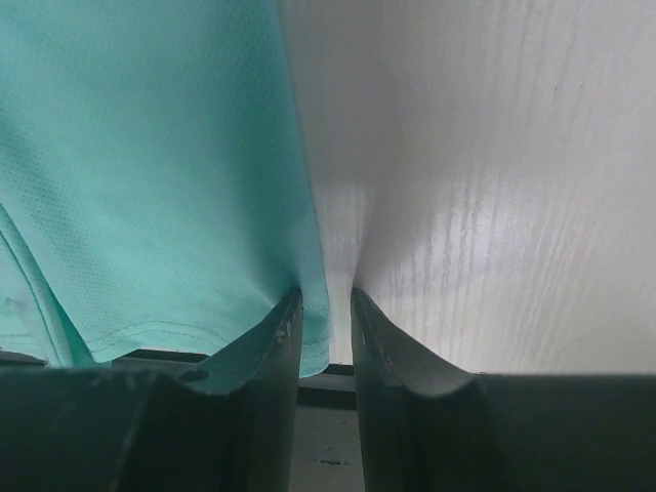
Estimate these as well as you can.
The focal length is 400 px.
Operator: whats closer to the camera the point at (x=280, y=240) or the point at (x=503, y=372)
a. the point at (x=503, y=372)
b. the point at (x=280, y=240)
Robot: b.
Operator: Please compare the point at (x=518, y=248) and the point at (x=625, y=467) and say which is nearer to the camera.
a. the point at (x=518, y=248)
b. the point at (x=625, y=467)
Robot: b.
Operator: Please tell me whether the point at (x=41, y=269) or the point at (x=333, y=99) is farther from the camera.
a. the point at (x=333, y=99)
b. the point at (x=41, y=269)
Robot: b.
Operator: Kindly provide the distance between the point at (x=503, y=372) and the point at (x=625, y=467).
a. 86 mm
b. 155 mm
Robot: b.
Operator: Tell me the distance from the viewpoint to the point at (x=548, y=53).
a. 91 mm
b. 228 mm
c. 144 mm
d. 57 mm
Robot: a.
